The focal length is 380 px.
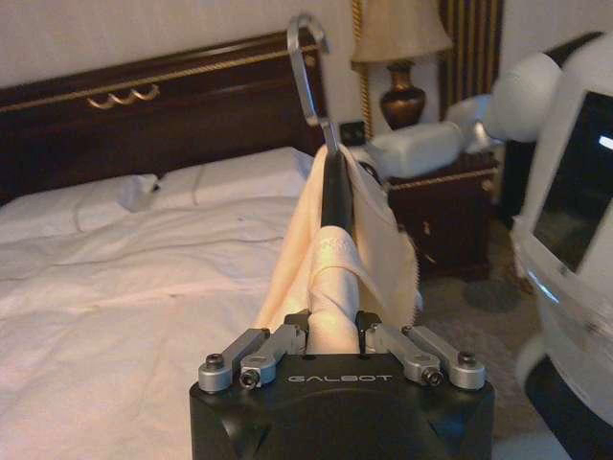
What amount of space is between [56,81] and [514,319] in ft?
7.723

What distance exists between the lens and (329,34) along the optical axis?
1785 millimetres

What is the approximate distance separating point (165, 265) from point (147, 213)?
46.1cm

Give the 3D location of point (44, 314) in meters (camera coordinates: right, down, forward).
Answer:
(-0.788, 0.239, 1.119)

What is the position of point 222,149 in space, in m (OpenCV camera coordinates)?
(-0.449, -0.444, 1.981)

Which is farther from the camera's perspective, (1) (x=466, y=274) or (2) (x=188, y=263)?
(1) (x=466, y=274)

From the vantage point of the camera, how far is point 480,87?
1.924m

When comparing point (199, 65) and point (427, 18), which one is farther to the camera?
point (199, 65)

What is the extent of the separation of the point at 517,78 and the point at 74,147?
6.870ft

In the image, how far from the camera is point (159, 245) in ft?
4.081

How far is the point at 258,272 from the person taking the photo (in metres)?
1.090

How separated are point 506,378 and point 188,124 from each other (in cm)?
180.3

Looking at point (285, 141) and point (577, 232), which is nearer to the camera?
point (577, 232)

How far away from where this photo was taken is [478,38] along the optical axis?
5.953 ft

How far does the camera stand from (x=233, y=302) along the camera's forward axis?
1024 millimetres

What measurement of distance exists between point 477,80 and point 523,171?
0.516m

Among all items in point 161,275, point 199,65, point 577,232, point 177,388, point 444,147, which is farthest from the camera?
point 199,65

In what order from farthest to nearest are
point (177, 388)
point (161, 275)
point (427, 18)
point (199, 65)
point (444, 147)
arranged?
1. point (199, 65)
2. point (427, 18)
3. point (161, 275)
4. point (177, 388)
5. point (444, 147)

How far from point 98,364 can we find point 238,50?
4.763 ft

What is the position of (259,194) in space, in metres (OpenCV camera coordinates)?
(-0.207, -0.170, 1.589)

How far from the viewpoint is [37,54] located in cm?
176.9

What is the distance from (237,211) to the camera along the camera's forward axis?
1.357 metres

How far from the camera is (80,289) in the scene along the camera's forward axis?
114.5 cm
